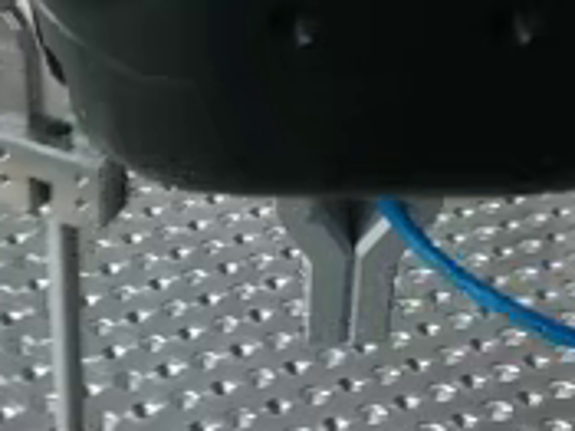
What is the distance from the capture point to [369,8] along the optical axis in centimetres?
7.9

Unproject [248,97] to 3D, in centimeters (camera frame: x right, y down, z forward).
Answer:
(-0.3, -1.0, 8.5)

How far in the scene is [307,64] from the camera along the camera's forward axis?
0.08m

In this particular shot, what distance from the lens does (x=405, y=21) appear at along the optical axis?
0.263 feet

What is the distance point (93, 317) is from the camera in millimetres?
356

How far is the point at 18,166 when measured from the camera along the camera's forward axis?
226 millimetres

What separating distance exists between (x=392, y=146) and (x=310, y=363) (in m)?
0.27

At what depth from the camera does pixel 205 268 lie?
385 mm

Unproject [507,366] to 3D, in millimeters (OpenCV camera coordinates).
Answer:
(80, 55, 363)

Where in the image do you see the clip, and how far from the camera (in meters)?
(47,169), 0.224 meters

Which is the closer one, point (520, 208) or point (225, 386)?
point (225, 386)

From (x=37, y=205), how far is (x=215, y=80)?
6.32 inches

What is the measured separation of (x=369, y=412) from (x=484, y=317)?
0.07m

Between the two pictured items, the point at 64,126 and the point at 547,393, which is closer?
the point at 64,126

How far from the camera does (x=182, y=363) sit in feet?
1.13

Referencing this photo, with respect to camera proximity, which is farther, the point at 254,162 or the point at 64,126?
the point at 64,126

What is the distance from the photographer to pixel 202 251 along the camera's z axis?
39.4 cm
